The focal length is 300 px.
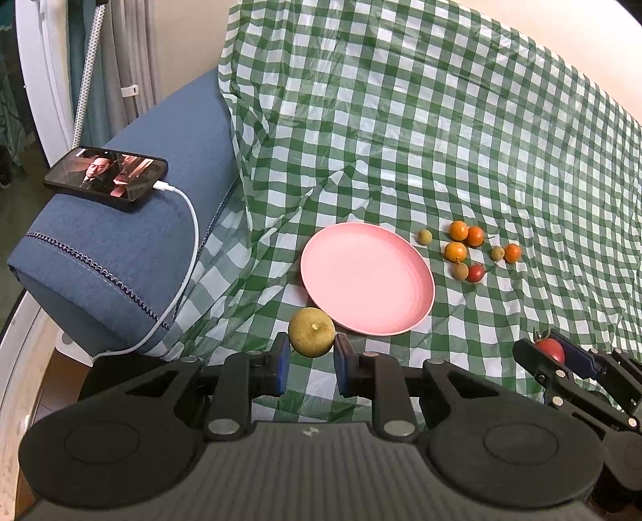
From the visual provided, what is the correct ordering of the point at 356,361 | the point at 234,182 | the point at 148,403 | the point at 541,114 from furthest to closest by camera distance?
the point at 541,114 > the point at 234,182 > the point at 356,361 > the point at 148,403

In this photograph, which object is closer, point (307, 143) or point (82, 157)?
point (82, 157)

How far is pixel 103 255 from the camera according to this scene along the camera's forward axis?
0.220 metres

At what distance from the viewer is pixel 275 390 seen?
9.6 cm

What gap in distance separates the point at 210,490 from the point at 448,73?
78.3 centimetres

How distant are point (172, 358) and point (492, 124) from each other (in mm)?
809

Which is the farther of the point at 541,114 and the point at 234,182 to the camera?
the point at 541,114

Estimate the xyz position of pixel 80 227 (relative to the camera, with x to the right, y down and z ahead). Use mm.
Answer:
(-222, -39, 219)

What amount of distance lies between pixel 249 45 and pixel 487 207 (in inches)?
24.74

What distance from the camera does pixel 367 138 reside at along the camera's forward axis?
610 mm

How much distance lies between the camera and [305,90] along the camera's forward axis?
0.556 meters

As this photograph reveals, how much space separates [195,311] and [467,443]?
0.314 meters

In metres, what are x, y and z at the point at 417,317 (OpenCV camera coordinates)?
(0.140, 0.067, 0.381)

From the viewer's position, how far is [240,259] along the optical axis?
1.272 ft

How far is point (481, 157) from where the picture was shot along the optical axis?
61.0 cm

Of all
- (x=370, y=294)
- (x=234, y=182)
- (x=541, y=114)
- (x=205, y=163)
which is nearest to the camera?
(x=205, y=163)

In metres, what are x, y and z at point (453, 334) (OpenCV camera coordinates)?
(0.200, 0.096, 0.385)

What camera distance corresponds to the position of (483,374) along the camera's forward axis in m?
0.346

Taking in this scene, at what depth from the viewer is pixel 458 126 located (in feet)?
1.950

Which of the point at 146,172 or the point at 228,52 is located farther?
the point at 228,52

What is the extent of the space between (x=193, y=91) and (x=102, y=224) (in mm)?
341

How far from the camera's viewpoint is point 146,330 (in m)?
0.245

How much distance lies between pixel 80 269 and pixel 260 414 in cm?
24.0
